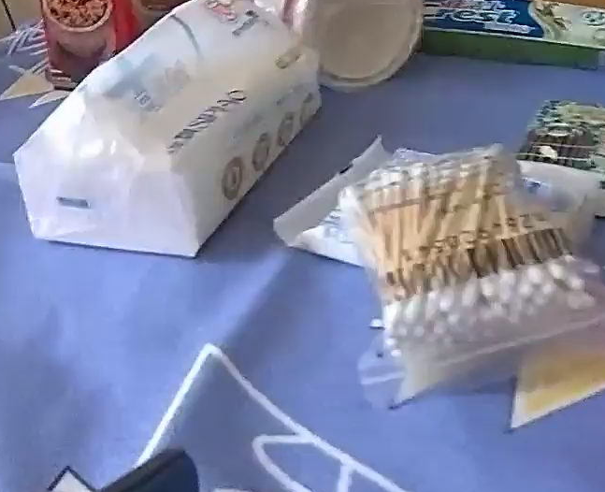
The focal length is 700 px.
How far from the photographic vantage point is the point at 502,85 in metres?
0.41

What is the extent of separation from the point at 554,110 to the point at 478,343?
168mm

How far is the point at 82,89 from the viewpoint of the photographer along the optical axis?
0.870 feet

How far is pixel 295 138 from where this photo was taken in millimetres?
364

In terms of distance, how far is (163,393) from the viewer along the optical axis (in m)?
0.22

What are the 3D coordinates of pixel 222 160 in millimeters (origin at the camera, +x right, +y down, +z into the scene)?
(-34, -36, 289)

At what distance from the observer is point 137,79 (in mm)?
282

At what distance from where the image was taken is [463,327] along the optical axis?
0.20 meters

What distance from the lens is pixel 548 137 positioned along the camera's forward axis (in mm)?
298

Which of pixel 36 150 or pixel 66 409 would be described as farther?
pixel 36 150

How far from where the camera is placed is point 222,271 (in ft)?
0.89

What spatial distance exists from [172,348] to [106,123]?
0.09m

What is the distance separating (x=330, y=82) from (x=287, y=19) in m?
0.05

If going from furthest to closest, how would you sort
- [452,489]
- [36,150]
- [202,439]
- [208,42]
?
1. [208,42]
2. [36,150]
3. [202,439]
4. [452,489]

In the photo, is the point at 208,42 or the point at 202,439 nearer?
the point at 202,439

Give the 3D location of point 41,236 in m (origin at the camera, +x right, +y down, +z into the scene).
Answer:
(-0.119, -0.006, 0.302)

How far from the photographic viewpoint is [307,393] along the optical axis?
217 millimetres

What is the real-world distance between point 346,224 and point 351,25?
0.680 feet

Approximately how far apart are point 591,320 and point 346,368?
0.266ft

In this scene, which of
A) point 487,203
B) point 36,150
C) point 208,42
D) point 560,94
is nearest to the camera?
point 487,203

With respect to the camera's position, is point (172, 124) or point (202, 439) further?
point (172, 124)

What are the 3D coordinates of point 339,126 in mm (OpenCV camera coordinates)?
(19, -65, 374)

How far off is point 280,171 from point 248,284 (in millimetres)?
89
